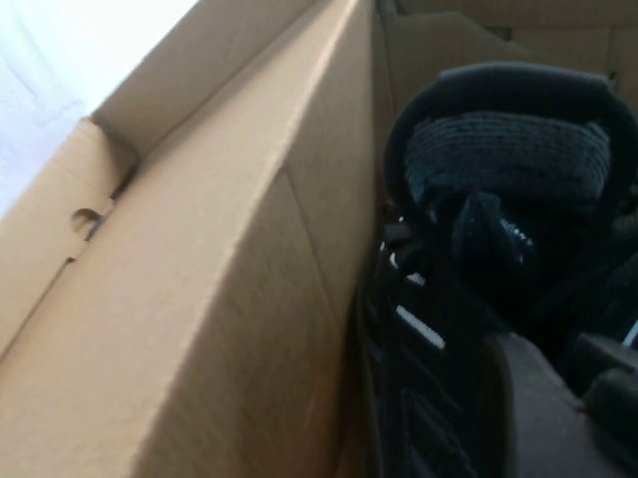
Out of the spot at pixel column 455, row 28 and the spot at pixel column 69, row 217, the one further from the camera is the spot at pixel column 69, row 217.
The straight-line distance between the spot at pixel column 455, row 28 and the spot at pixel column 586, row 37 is 5.2 cm.
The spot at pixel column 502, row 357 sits 9.7 cm from the camera.
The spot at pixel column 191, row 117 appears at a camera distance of 33.7 cm.
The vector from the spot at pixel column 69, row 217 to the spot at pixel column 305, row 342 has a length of 19.4 cm.
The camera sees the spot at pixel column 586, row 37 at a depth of 24.6 cm.
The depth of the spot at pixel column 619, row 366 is 9.4 cm.
